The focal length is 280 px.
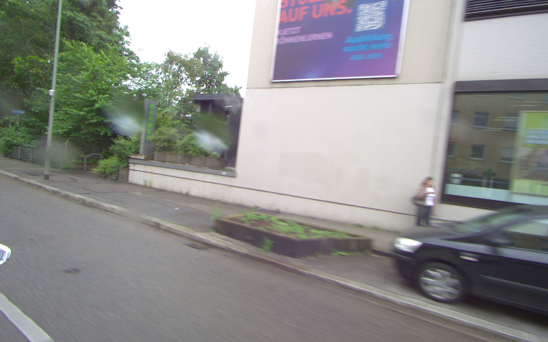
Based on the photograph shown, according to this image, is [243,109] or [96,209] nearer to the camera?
[96,209]

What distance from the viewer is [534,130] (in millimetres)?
6732

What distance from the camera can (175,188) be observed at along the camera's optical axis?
38.5 feet

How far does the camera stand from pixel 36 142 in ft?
66.0

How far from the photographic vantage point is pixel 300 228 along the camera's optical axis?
21.1ft

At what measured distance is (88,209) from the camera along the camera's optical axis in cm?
757

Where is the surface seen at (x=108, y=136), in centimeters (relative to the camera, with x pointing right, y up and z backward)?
(-1053, 253, -1776)

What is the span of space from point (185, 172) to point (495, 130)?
12.3 m

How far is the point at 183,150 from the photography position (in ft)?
38.4

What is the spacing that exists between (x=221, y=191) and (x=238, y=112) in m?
3.10

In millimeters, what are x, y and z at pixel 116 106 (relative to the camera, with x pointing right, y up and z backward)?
(-9791, 4279, -17411)

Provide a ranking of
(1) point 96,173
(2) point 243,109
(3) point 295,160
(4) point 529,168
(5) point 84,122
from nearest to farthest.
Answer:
(4) point 529,168 < (3) point 295,160 < (2) point 243,109 < (1) point 96,173 < (5) point 84,122

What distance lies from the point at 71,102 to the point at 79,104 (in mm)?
683

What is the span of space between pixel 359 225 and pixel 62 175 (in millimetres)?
13575

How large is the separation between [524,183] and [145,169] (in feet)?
43.2

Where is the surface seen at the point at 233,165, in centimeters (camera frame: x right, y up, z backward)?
(-163, 51, -1113)

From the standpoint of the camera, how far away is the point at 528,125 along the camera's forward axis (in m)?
6.76

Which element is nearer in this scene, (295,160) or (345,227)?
(345,227)

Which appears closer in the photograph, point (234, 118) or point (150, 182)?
point (234, 118)

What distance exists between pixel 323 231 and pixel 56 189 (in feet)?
30.2

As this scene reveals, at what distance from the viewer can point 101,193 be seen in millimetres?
9723

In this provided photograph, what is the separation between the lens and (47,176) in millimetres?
11372

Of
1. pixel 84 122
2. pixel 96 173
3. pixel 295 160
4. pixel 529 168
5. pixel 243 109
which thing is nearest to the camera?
pixel 529 168
